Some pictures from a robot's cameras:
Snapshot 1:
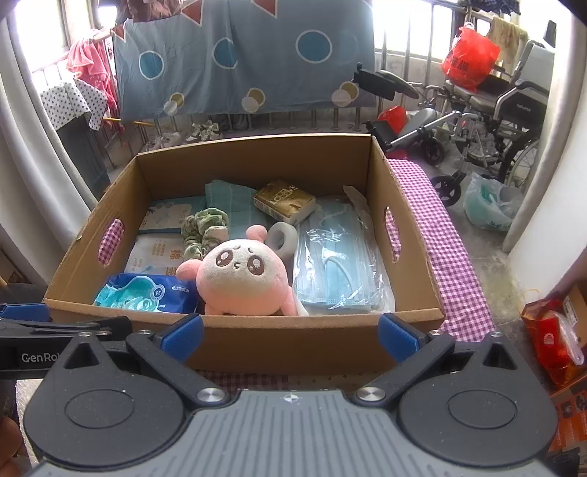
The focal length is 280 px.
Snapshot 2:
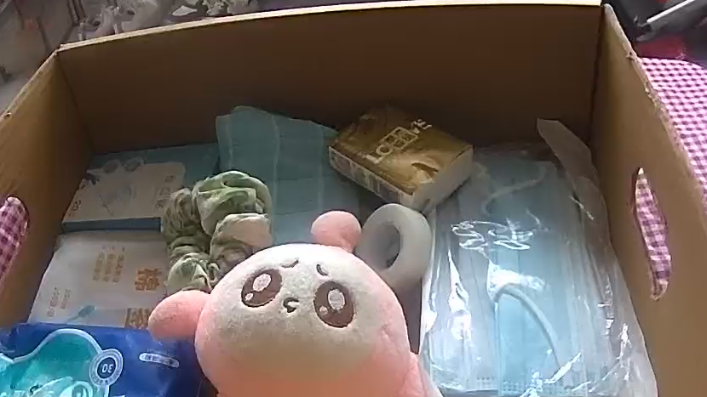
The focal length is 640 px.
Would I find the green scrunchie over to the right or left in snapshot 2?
left
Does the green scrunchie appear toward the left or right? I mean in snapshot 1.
left
